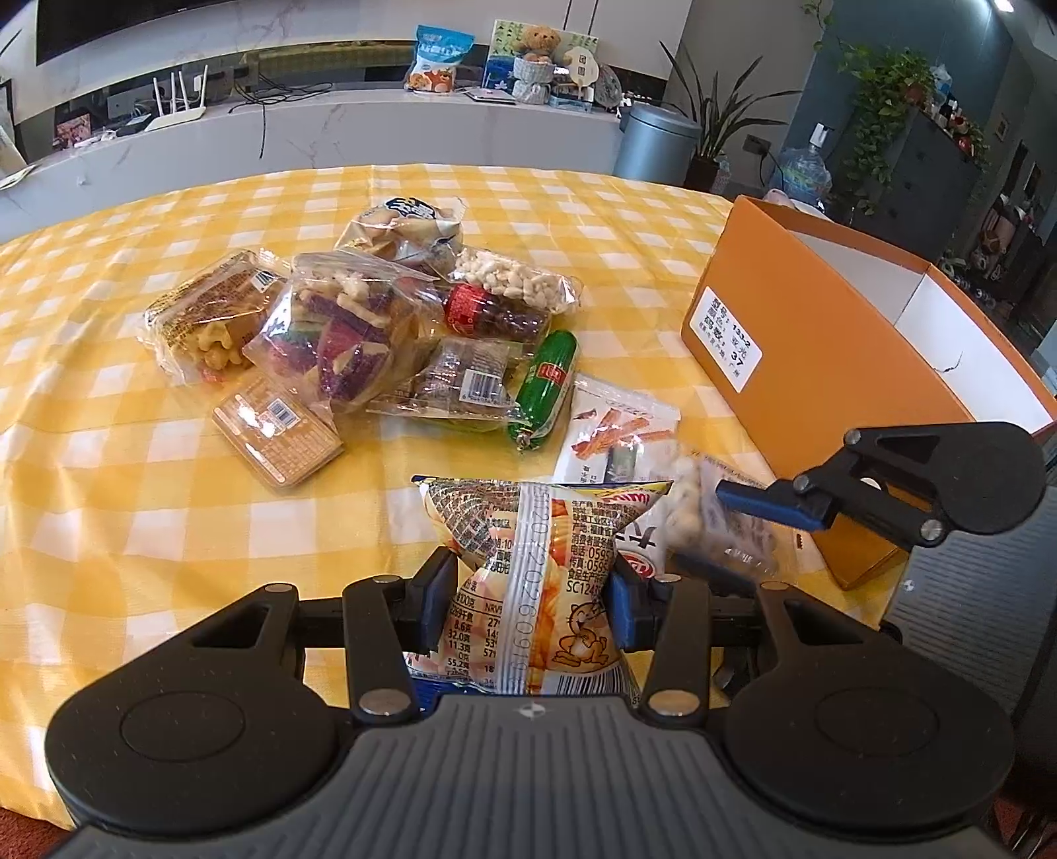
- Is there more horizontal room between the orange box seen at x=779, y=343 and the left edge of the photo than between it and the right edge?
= yes
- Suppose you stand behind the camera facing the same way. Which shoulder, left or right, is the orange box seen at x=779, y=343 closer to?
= right
